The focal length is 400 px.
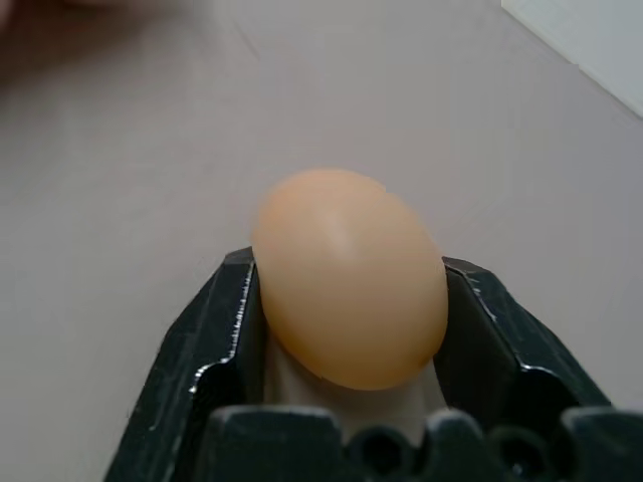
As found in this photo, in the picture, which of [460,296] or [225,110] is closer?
[460,296]

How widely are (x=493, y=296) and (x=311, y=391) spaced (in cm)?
4.3

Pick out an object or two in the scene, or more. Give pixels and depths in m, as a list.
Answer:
- loose egg (349, 277): 0.073 m

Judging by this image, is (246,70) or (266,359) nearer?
(266,359)

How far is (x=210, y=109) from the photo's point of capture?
0.128m

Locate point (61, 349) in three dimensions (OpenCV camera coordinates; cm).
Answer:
(-5.6, 2.4, 8.6)

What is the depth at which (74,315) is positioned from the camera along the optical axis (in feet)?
0.294

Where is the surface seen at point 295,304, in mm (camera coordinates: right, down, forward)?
(-4, 12, 75)

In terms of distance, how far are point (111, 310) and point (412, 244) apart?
0.070 m

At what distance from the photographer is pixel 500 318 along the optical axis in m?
0.068

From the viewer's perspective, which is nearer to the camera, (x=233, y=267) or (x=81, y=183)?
(x=233, y=267)

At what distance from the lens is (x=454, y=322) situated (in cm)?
7.8

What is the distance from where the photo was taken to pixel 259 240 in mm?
85

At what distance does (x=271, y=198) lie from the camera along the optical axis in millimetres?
91

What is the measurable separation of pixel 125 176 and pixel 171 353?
6.7cm

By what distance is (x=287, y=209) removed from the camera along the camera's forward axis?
0.272 feet

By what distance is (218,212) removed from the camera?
111 mm
